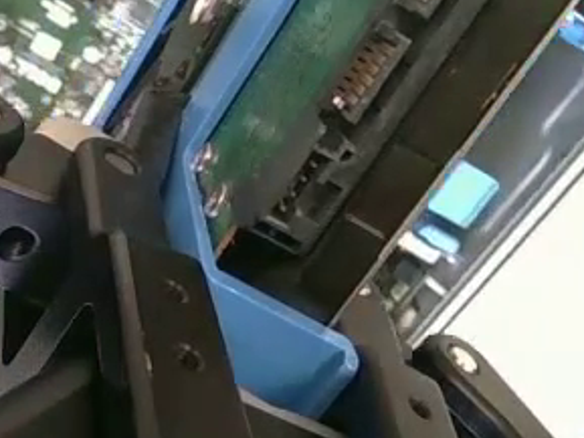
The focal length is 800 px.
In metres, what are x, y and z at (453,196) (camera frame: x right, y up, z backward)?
(0.072, 0.010, -0.370)

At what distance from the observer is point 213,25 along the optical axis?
15.0cm

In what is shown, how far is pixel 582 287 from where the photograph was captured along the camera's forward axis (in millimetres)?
613

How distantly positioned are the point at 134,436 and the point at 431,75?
65mm

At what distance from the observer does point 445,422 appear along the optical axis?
3.88 inches

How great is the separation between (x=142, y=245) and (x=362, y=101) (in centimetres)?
3.7

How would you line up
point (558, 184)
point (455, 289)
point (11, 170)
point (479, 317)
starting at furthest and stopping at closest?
point (479, 317) → point (455, 289) → point (558, 184) → point (11, 170)

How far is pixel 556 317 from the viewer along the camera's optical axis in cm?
62.2

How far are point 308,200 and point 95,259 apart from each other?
0.115ft

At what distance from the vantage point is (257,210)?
0.114 m

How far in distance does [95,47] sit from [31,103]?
0.171 feet

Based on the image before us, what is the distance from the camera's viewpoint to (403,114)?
11.1 centimetres

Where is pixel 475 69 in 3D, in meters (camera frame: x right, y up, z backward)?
(0.024, 0.020, -0.109)

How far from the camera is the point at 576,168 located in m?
0.362

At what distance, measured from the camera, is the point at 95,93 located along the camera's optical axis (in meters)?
0.459

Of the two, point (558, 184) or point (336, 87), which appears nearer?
point (336, 87)

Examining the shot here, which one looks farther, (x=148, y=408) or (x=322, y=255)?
(x=322, y=255)

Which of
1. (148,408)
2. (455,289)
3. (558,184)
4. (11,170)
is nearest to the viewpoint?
(148,408)

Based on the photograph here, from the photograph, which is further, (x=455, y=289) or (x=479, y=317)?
(x=479, y=317)

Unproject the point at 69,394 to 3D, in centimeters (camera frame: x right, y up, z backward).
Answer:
(-2.2, -1.7, -7.6)

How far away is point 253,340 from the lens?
0.105 m

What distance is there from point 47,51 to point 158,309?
396mm

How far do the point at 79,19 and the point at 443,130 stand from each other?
1.220ft
